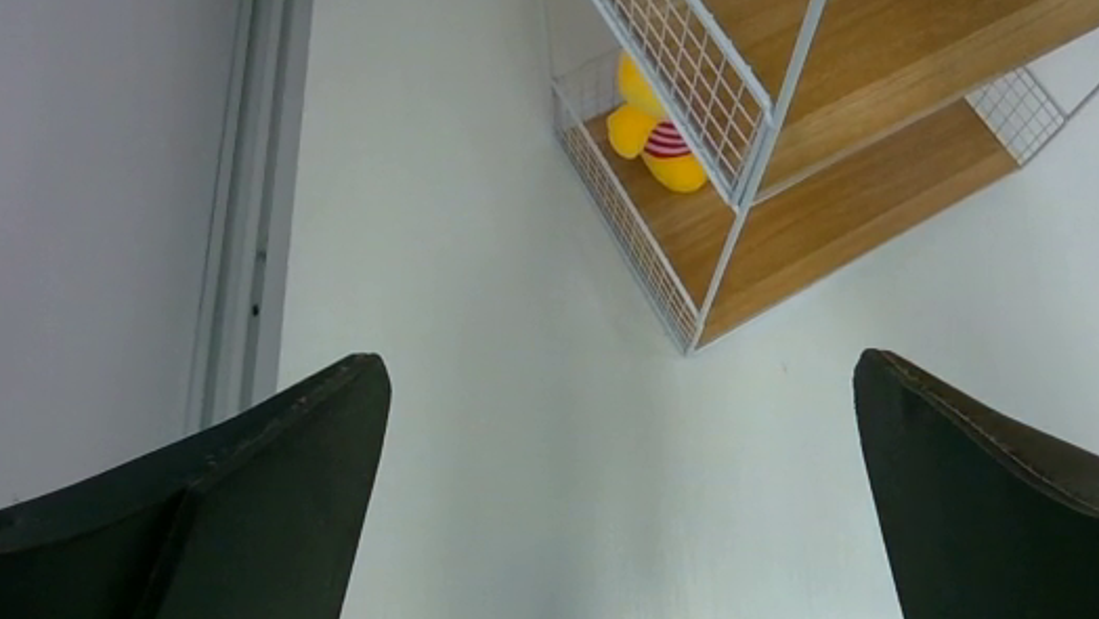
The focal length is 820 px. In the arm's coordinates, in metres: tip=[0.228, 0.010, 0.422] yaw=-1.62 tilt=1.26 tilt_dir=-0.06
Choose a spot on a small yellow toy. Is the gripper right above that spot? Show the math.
Small yellow toy: pixel (640, 131)
Where the gripper would land: (609, 540)
Error right in the picture ≈ 0.019 m
Error up in the picture ≈ 0.244 m
Picture right, in the arm's axes = (cos(yaw), sin(yaw)) = (cos(-1.62), sin(-1.62)) = (-0.049, -0.999)
Picture up, in the arm's axes = (-sin(yaw), cos(yaw)) = (0.999, -0.049)
Move = error right * picture right + error up * picture up = 0.019 * (-0.049, -0.999) + 0.244 * (0.999, -0.049) = (0.243, -0.031) m
Goal = tip + move = (0.228, 0.010) + (0.243, -0.031) = (0.471, -0.021) m
Distance to move = sqrt(0.243^2 + (-0.031)^2) = 0.245 m
Lined up (within 0.02 m)? 0.245 >= 0.02, so no
